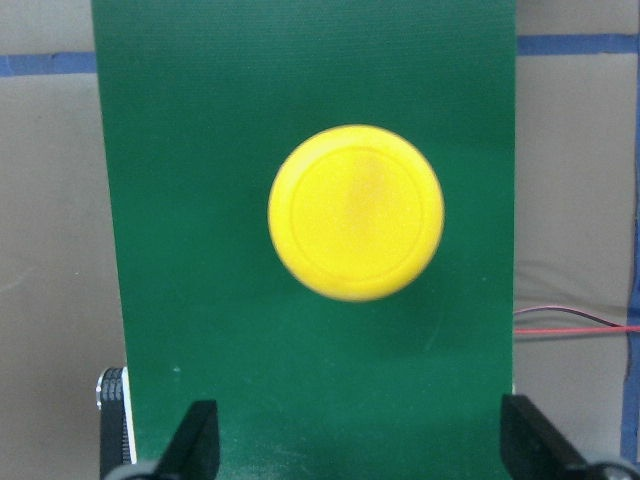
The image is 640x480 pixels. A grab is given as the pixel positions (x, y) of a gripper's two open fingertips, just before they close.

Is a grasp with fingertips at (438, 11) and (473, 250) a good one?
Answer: No

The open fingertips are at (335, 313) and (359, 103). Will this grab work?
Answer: Yes

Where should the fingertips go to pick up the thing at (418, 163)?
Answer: [[283, 292], [419, 124]]

